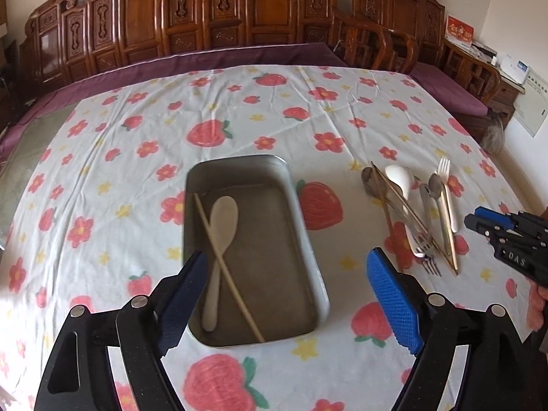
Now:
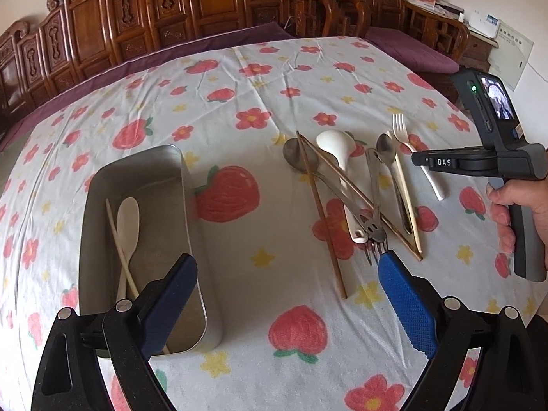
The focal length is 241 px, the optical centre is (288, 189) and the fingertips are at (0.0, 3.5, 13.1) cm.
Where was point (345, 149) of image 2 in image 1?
[408, 183]
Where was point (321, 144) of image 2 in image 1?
[389, 175]
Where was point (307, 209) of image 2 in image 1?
[379, 227]
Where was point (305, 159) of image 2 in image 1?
[379, 187]
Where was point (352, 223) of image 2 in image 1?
[413, 241]
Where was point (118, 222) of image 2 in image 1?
[212, 218]
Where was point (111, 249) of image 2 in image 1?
[201, 242]
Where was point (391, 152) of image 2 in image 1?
[439, 189]
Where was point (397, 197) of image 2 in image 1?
[441, 226]
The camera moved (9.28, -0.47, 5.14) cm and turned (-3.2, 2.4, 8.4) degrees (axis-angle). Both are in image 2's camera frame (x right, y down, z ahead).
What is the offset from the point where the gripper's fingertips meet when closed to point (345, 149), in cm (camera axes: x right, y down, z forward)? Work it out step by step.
Same point in image 1: (408, 183)
Lens distortion: too large to triangulate
Estimated depth ≈ 28.1 cm
Right of the camera ≈ 6.9 cm
Down from the camera ≈ -4.7 cm
Offset = (right, down, depth) − fingertips = (6.9, -4.7, 28.1) − (0.0, 3.5, 13.1) = (6.9, -8.2, 15.0) cm
Is that point where the fingertips would close? no
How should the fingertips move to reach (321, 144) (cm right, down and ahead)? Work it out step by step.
Same point in image 1: (389, 175)
Lens distortion: too large to triangulate
Estimated depth ≈ 29.1 cm
Right of the camera = (x − centre x) × depth ÷ focal length = (321 − 288) × 29.1 ÷ 241 = 4.0 cm
Down from the camera = (y − centre y) × depth ÷ focal length = (144 − 189) × 29.1 ÷ 241 = -5.4 cm
Offset = (right, down, depth) − fingertips = (4.0, -5.4, 29.1) − (0.0, 3.5, 13.1) = (4.0, -8.9, 16.0) cm
Is that point where the fingertips would close? no
